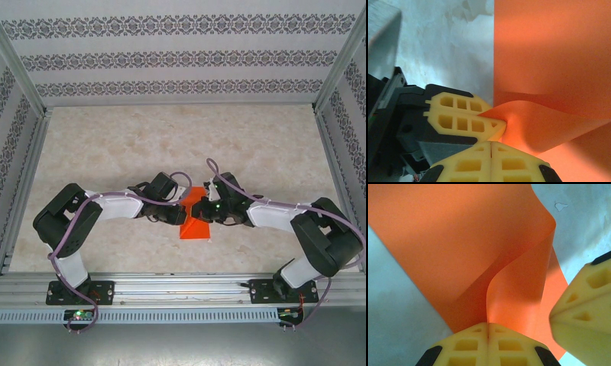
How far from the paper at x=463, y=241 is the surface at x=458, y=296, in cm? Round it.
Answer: 3cm
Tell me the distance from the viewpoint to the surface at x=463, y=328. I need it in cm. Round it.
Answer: 9cm
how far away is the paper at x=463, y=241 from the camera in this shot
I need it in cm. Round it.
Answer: 8cm
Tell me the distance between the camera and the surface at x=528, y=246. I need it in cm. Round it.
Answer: 11cm
